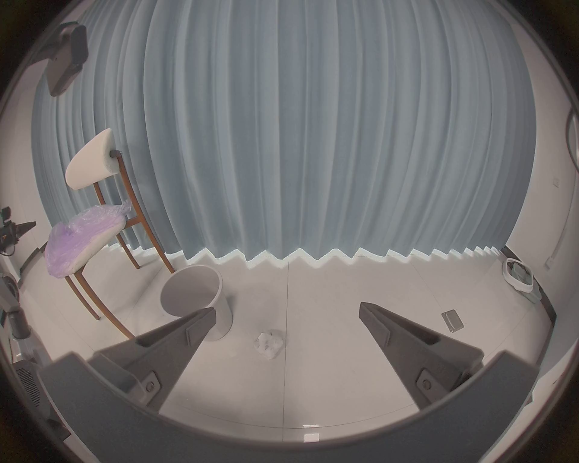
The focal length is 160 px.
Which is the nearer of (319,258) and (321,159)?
(321,159)

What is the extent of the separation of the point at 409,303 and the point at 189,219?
116.8cm

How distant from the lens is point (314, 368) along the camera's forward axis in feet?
1.360

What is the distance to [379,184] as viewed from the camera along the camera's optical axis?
1.953ft

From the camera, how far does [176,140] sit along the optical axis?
57.1 cm

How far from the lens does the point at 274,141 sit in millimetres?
524

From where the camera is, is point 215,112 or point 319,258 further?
point 319,258

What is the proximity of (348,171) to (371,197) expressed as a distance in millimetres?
152

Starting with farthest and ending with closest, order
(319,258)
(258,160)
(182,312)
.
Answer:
(319,258) → (258,160) → (182,312)

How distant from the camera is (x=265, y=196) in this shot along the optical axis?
0.703 meters

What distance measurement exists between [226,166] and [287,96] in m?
0.375

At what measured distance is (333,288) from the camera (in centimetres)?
67.5

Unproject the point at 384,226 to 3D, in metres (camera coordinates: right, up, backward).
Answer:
(0.473, 0.028, -0.697)

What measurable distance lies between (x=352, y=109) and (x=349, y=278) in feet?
2.358

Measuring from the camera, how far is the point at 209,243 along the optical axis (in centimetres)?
82.3

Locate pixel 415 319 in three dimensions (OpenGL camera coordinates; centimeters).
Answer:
(53.3, -36.4, -49.2)

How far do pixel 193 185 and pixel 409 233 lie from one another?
112.7cm

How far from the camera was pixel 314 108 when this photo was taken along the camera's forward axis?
0.489 m

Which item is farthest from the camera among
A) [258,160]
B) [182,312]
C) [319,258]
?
[319,258]

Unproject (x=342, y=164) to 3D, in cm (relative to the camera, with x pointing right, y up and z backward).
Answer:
(21.5, 27.3, -57.6)

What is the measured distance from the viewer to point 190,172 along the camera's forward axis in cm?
62.2

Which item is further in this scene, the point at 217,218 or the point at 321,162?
the point at 217,218

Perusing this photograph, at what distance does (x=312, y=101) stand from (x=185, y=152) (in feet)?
1.900
